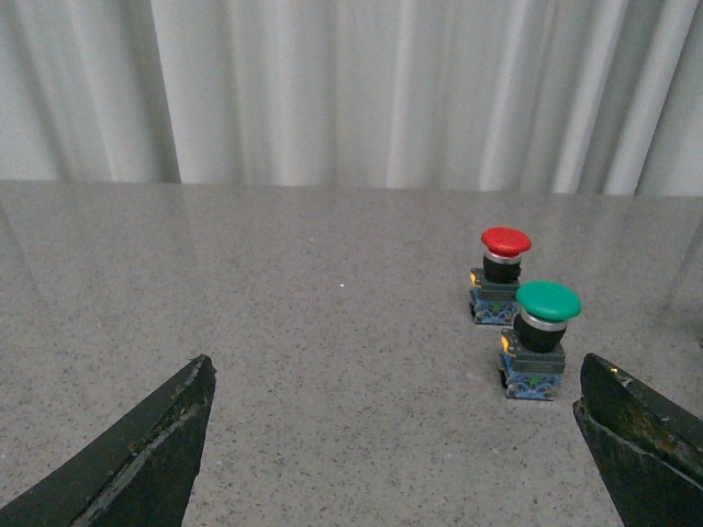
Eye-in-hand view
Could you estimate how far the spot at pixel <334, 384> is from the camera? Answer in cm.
That's 29.9 cm.
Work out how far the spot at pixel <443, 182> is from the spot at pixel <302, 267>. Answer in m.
They're about 0.328 m apart.
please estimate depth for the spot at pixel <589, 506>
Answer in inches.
That's 8.9 in.
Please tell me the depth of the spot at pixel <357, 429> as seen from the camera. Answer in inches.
The spot at pixel <357, 429> sits about 10.5 in away.
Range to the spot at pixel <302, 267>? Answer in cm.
Looks like 44.3 cm.
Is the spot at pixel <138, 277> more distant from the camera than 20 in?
no
